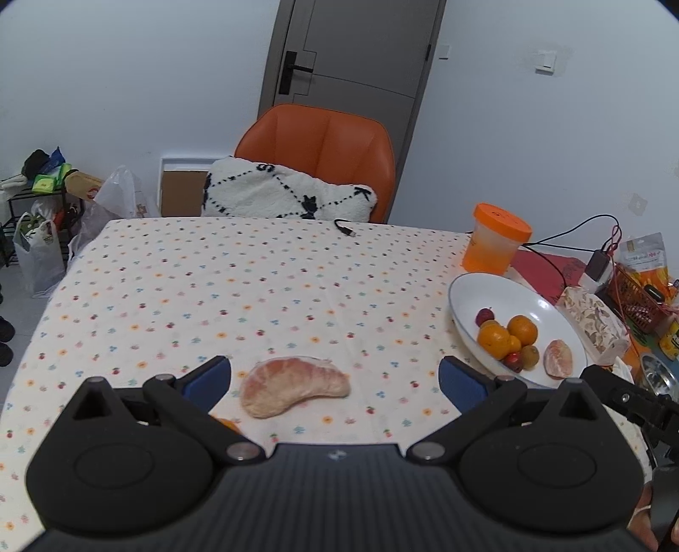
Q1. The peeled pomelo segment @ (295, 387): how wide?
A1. 3.7 centimeters.

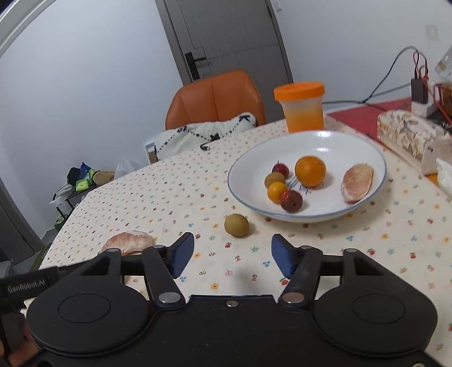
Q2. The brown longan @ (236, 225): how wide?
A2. 2.8 centimeters.

